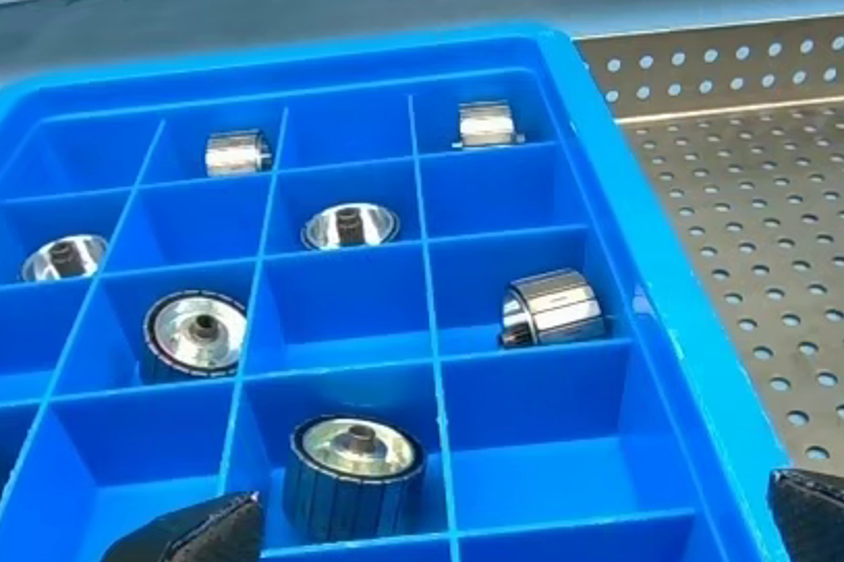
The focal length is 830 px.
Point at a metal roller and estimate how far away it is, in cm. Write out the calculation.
Pixel: (357, 469)
Edges: (286, 473), (419, 490)
Size in pixels = √((419 − 286)² + (490 − 473)²) = 134 px
True size ≈ 3.4 cm
Distance from the camera = focal length × true size / size in pixels = 830 × 3.4 / 134 = 21.1 cm
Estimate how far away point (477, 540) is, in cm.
17.7
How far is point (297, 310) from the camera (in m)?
0.281
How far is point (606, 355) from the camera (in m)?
0.224
